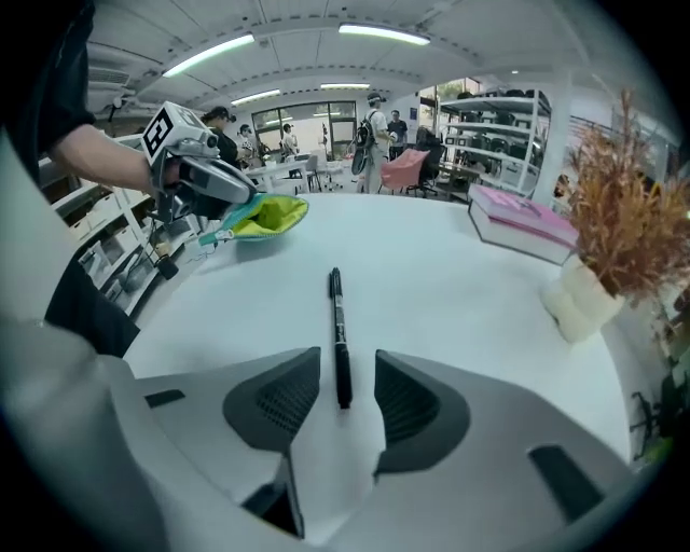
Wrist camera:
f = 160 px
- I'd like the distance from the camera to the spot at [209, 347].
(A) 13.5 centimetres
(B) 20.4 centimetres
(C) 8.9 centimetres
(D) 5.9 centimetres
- A
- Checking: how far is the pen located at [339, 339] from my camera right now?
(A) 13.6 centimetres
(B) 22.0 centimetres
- A
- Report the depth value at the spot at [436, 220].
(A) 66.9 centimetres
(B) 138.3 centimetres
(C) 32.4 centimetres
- C
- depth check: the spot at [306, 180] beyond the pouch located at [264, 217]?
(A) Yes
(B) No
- A
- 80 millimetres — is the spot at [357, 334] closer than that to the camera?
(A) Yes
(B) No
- B
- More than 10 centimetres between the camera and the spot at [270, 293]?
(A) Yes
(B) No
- A
